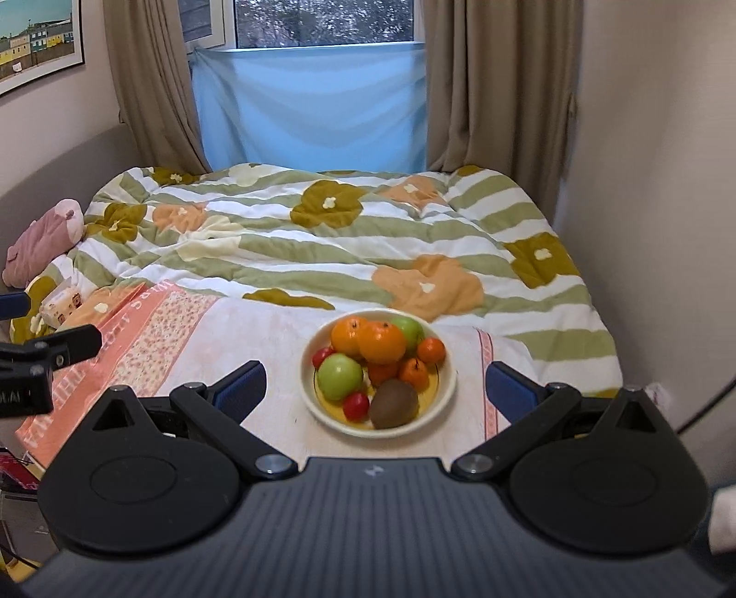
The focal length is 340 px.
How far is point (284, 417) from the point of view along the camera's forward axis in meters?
0.389

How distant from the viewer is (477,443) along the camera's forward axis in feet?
1.174

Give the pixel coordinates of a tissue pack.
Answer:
[62,303]

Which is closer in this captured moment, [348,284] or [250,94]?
[348,284]

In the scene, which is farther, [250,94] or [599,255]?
[250,94]

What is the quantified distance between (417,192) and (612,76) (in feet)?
2.823

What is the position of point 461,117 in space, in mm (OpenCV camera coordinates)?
(326, -611, 1132)

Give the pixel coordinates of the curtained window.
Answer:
(313, 27)

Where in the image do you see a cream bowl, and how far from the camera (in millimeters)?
(446, 391), 384 millimeters

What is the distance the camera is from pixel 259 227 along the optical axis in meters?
1.062

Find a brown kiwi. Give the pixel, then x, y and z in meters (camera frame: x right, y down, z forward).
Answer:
[393,409], at (0.023, 0.139, 0.362)

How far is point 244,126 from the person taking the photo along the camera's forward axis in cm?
149.2

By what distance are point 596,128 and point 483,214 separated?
0.574m

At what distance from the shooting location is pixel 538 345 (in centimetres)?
66.2

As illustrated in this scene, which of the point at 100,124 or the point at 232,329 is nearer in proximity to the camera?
the point at 232,329

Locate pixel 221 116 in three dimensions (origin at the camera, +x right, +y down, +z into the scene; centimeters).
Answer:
(-75.8, -83.6, 146.2)

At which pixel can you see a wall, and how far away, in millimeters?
[652, 183], 694 millimeters

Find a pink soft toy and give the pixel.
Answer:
(44, 239)

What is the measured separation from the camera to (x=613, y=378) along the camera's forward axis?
0.569 meters

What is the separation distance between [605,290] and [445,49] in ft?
3.370

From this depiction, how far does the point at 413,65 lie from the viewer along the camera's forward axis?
4.180 feet

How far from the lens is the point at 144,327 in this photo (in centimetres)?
49.8

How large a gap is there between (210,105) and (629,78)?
1.788m
